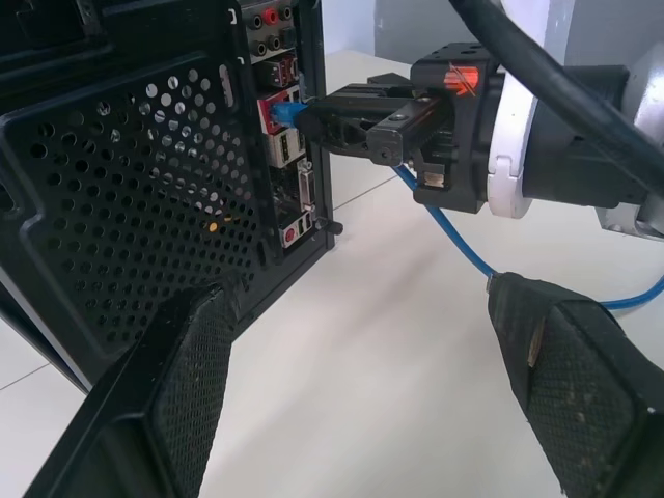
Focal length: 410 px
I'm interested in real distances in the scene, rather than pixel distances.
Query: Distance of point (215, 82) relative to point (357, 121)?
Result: About 6.8 centimeters.
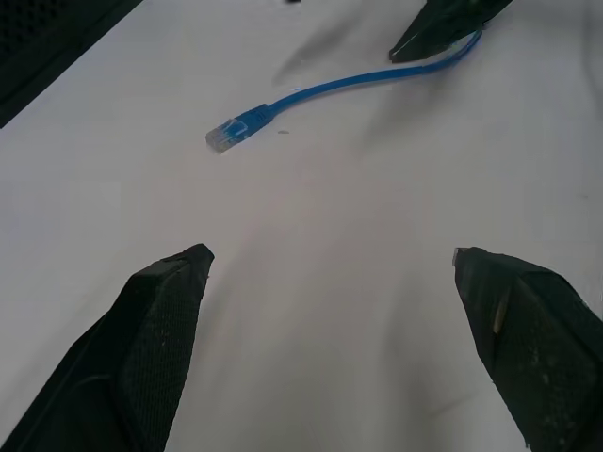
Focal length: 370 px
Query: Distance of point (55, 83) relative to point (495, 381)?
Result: About 28.4 centimeters.
